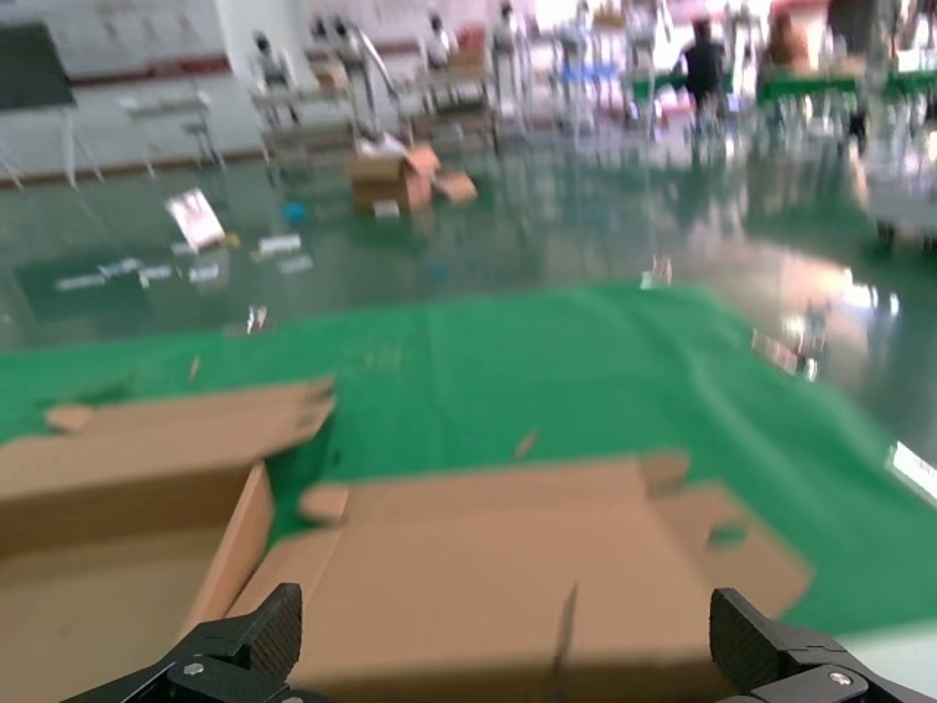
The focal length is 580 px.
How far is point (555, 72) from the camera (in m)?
6.197
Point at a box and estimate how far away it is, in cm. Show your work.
Location: (558, 582)
Edge pixels: (247, 583), (807, 576)
Size in pixels = √((807 − 247)² + (583 − 576)²) = 560 px
Actual size ≈ 32.8 cm
Distance from the camera = focal length × actual size ÷ size in pixels = 580 × 32.8 ÷ 560 = 34.0 cm
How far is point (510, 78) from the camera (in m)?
6.337
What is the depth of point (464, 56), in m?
6.244
